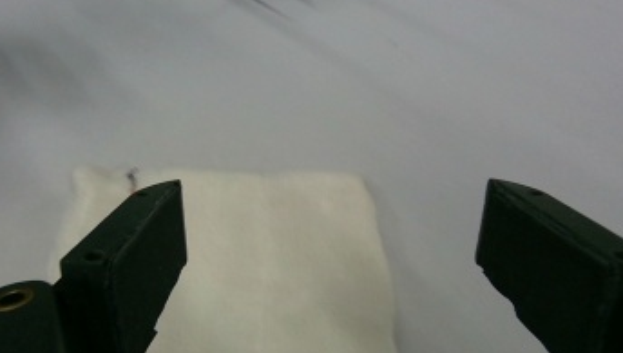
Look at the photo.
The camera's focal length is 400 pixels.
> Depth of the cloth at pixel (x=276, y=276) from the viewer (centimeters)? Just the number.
16.7
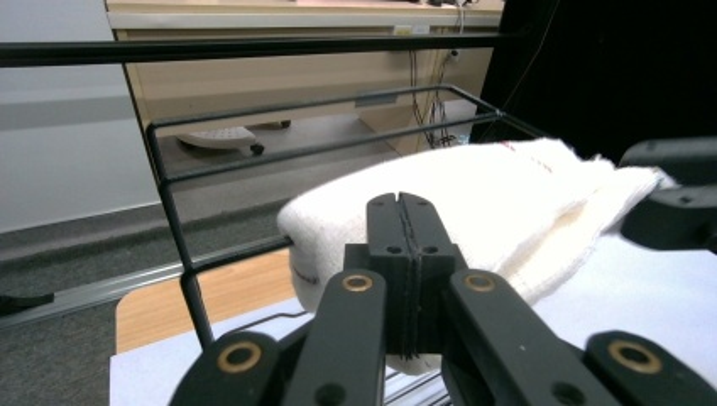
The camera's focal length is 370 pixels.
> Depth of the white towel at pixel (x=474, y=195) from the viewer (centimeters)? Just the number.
12.7
